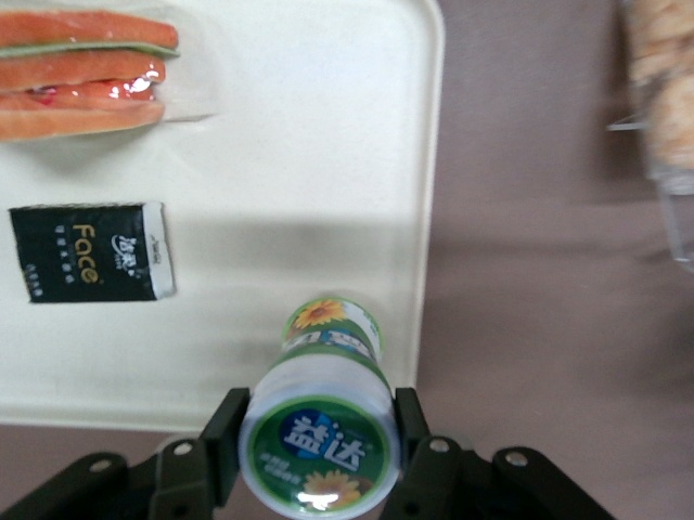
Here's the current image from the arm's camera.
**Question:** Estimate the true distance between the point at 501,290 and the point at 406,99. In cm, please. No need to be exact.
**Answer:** 13 cm.

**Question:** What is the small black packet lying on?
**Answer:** The cream tray.

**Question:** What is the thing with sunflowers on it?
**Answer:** It is a white and green plastic container with Chinese lettering.

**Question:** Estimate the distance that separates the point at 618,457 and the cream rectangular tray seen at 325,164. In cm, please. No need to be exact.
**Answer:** 27 cm.

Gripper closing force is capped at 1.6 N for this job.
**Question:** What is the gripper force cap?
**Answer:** 1.6 N

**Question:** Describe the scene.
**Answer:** A black gripper holds a white and green container over the edge of a cream tray on a brownish surface. On the tray are a dark packet and what looks like a sandwich with orange-red layers. At the right edge is a blurry clear package with tan contents.

